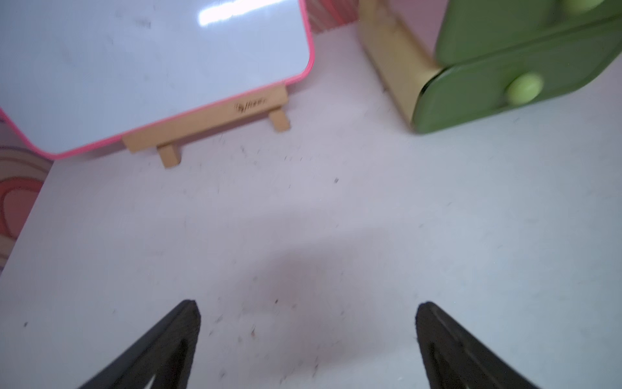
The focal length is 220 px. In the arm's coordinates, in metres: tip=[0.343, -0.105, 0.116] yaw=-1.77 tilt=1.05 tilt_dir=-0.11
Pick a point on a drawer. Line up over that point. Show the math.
Drawer: pixel (463, 95)
Where the gripper would land: (331, 327)
Error right in the image ≈ 0.144 m
Error up in the image ≈ 0.180 m
Image right, in the arm's axes = (cos(yaw), sin(yaw)) = (cos(-1.77), sin(-1.77)) = (-0.198, -0.980)
Image up, in the arm's axes = (-sin(yaw), cos(yaw)) = (0.980, -0.198)
Move = error right × image right + error up × image up = 0.144 × (-0.198, -0.980) + 0.180 × (0.980, -0.198) = (0.148, -0.177) m
Goal = tip + move = (0.343, -0.105) + (0.148, -0.177) = (0.491, -0.282) m
Length of the move = √(0.148² + (-0.177)²) = 0.231 m
Lined up to begin with (within 0.02 m)? 0.231 ≥ 0.02, so no
